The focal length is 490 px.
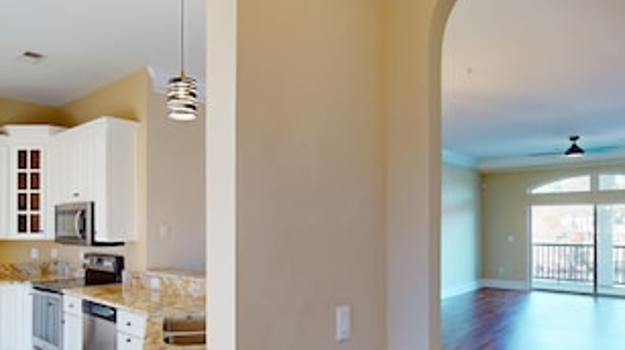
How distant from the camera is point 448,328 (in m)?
6.80

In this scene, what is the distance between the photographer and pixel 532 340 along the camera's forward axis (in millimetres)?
6225

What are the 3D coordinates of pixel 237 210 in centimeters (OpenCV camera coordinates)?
(-25, 12, 151)

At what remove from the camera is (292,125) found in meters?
1.74

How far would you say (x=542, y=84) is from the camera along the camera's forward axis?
5252mm

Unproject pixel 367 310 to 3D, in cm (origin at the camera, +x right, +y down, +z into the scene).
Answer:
(21, 57, 204)

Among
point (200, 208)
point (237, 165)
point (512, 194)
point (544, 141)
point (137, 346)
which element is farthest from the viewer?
point (512, 194)

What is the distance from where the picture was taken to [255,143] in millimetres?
1587

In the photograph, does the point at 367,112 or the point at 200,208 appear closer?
the point at 367,112

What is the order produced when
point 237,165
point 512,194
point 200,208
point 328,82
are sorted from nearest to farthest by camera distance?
point 237,165
point 328,82
point 200,208
point 512,194

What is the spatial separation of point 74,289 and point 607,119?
673 centimetres

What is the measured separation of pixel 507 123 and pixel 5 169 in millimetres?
6213

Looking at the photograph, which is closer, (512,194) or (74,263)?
(74,263)

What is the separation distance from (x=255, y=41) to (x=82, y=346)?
126 inches

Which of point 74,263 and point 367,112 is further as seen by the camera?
point 74,263

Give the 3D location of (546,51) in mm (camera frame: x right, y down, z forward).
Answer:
(1803, -949, 4326)

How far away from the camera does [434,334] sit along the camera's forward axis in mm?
2121

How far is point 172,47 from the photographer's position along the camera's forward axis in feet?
12.9

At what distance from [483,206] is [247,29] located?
10.6 metres

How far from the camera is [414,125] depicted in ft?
7.06

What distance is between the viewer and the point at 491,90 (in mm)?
5418

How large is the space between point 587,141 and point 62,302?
8143mm

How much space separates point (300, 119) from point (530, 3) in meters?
2.34
